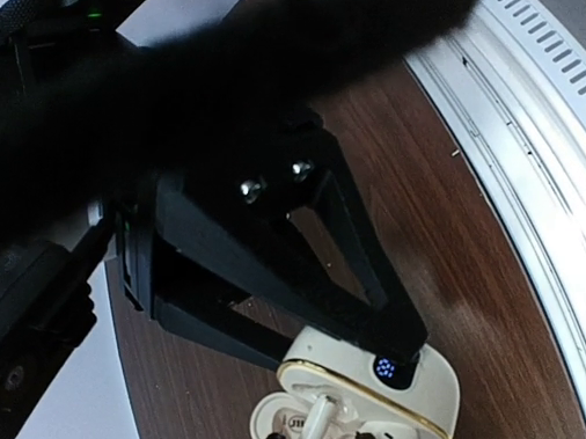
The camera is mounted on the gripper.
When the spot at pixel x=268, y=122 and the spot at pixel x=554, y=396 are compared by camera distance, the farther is the spot at pixel x=554, y=396.
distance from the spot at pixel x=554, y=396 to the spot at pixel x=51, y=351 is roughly 11 inches
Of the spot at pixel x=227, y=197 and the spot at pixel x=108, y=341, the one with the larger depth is the spot at pixel x=108, y=341.
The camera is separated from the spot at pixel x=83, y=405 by 24 inches.
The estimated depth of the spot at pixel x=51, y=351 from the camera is 3 inches.
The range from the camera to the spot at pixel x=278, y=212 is 5 inches.
